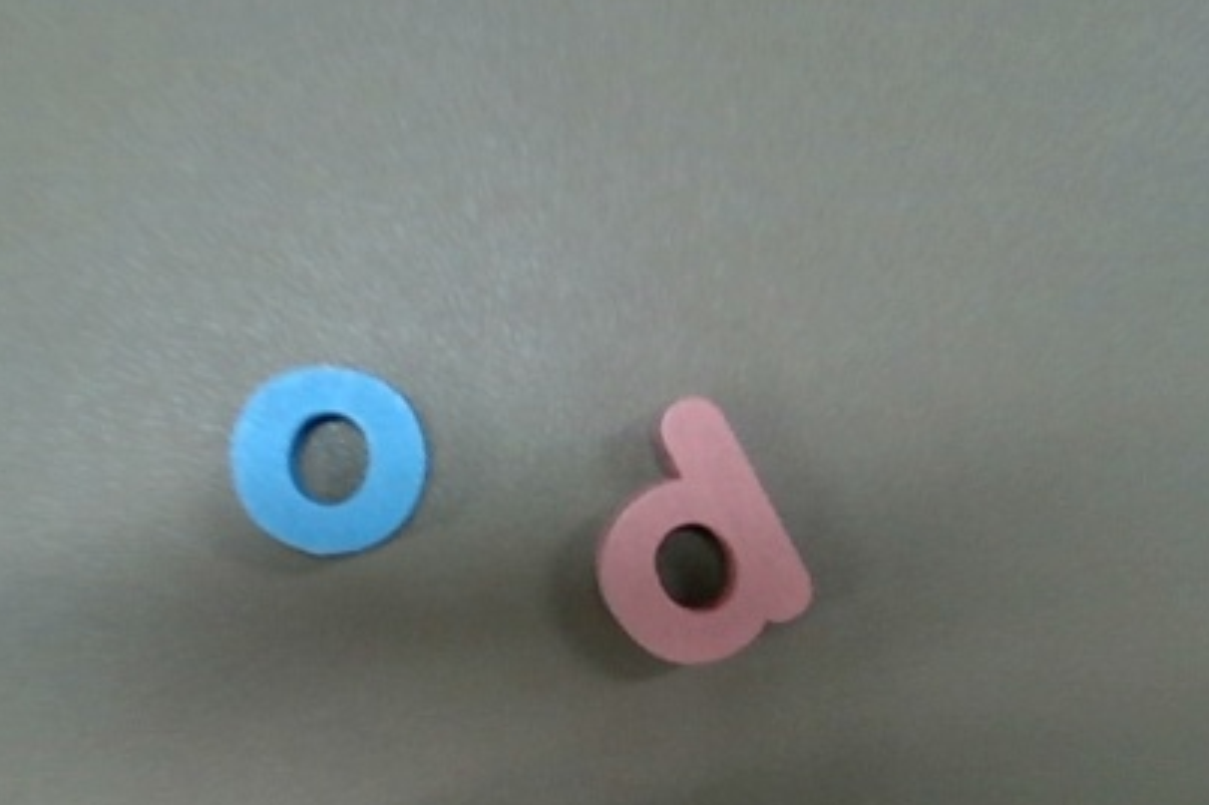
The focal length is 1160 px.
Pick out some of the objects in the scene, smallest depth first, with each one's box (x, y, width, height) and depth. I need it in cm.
- blue foam letter o: [230, 365, 198, 192], 15.1 cm
- pink foam letter d: [596, 398, 215, 266], 15.5 cm

